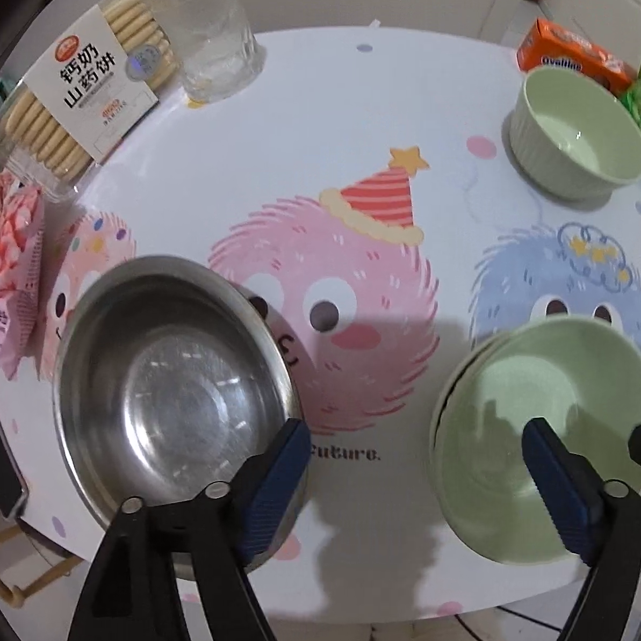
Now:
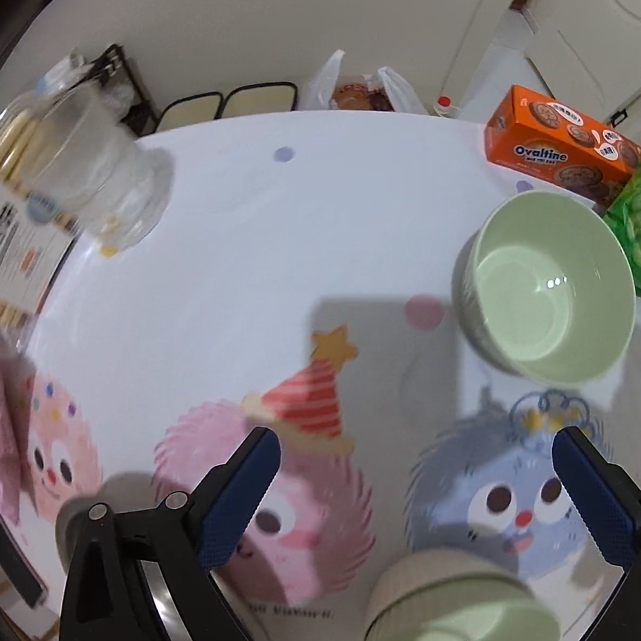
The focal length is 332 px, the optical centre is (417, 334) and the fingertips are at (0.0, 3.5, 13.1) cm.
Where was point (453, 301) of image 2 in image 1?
[504, 144]
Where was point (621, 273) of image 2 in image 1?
[632, 131]
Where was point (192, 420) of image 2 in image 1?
[264, 214]
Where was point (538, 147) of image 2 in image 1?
[559, 57]
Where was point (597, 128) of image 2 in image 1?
[603, 51]
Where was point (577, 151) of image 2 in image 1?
[588, 63]
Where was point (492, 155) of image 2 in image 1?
[524, 66]
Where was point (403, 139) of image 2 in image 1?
[456, 50]
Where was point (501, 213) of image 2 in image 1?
[536, 77]
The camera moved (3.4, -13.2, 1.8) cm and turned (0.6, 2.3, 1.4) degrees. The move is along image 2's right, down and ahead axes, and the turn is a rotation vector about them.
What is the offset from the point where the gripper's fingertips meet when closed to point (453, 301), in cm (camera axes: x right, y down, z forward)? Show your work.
Match in image 1: (504, 144)
Lens distortion: too large to triangulate
Depth ≈ 21.9 cm
Right of the camera = (x - centre x) · depth / focal length = (453 - 417) · 21.9 / 332 = 2.4 cm
Down from the camera = (y - centre y) · depth / focal length = (301 - 334) · 21.9 / 332 = -2.2 cm
Offset = (right, down, depth) - fingertips = (2.4, -2.2, 21.9) - (0.0, 3.5, 13.1) = (2.4, -5.7, 8.8) cm
Between the fingers? no
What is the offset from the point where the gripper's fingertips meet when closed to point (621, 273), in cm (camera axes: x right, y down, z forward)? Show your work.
Match in image 1: (632, 131)
Lens distortion: too large to triangulate
Depth ≈ 18.6 cm
Right of the camera ≈ 13.5 cm
Down from the camera ≈ -4.1 cm
Offset = (right, down, depth) - fingertips = (13.5, -4.1, 18.6) - (0.0, 3.5, 13.1) = (13.5, -7.6, 5.5) cm
Between the fingers? no
